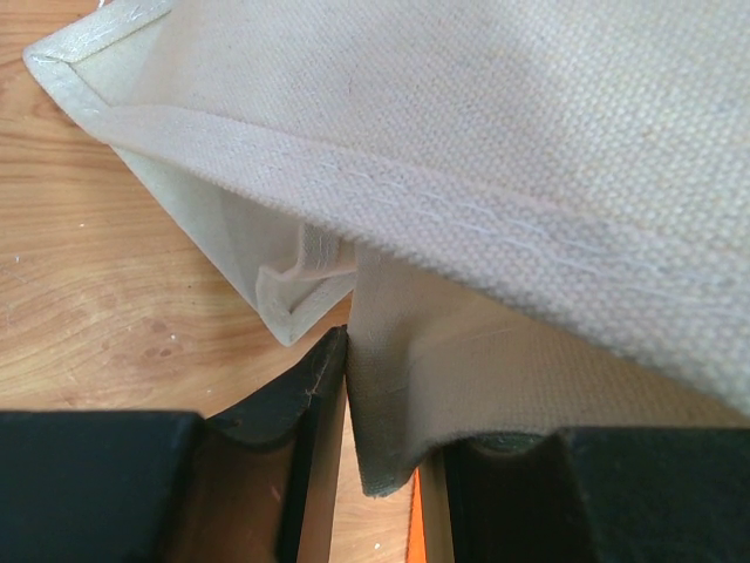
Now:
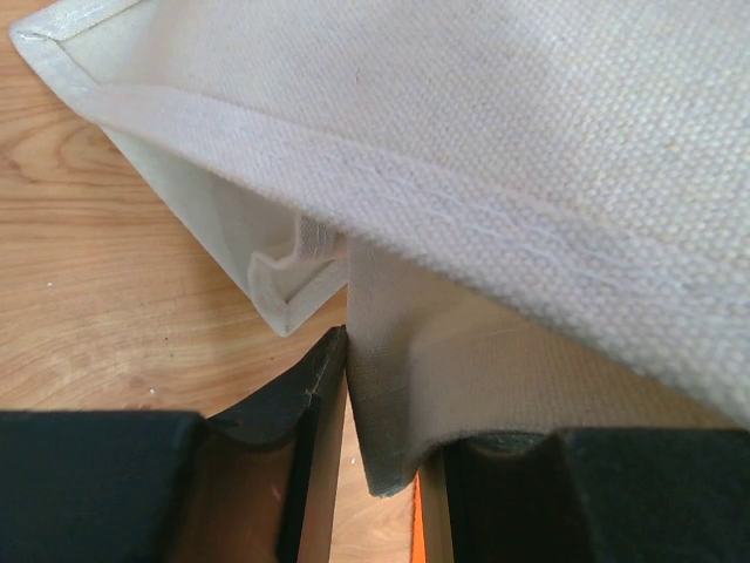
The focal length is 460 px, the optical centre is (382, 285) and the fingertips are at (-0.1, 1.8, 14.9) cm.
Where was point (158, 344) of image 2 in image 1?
[181, 291]
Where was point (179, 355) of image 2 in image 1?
[201, 304]
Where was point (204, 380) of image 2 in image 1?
[223, 329]
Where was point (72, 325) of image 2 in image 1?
[101, 266]
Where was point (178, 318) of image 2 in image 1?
[202, 267]
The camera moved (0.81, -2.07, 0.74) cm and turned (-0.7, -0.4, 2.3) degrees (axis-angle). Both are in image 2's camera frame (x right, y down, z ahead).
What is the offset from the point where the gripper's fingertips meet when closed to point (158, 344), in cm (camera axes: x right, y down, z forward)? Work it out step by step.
Match in image 1: (181, 291)
Lens distortion: small
With the camera's turn undone = (181, 291) rotated by (0.7, 0.4, -2.3) degrees = (185, 293)
Parallax in y = 293 - 344 = -51 px
Pixels from centre = 293 - 285 = 8 px
Depth = (focal length * move down - pixels from centre * move ahead) / parallax = (460 * (-2.07) - 8 * 0.74) / (-51) = (-952.2 - 5.92) / (-51) = -958.12 / (-51) = 18.8 cm
Right of the camera = (x - centre x) * depth / focal length = (158 - 382) * 18.8 / 460 = -9.2 cm
Down from the camera = (y - centre y) * depth / focal length = (344 - 285) * 18.8 / 460 = 2.4 cm
From the fingertips = (right, down, depth) - fingertips = (-9.2, 2.4, 18.8) - (-0.1, 1.8, 14.9) = (-9.1, 0.6, 3.9) cm
Between the fingers? no
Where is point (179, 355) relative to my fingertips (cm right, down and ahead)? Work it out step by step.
Match in image 1: (201, 304)
Lens distortion: small
With the camera's turn undone = (201, 304) rotated by (0.7, 0.4, -2.3) degrees = (206, 305)
Parallax in y = 305 - 355 = -50 px
Pixels from centre = 305 - 285 = 20 px
Depth = (focal length * move down - pixels from centre * move ahead) / parallax = (460 * (-2.07) - 20 * 0.74) / (-50) = (-952.2 - 14.8) / (-50) = -967 / (-50) = 19.3 cm
Right of the camera = (x - centre x) * depth / focal length = (179 - 382) * 19.3 / 460 = -8.5 cm
Down from the camera = (y - centre y) * depth / focal length = (355 - 285) * 19.3 / 460 = 2.9 cm
From the fingertips = (right, down, depth) - fingertips = (-8.5, 2.9, 19.3) - (-0.1, 1.8, 14.9) = (-8.4, 1.1, 4.4) cm
Between the fingers? no
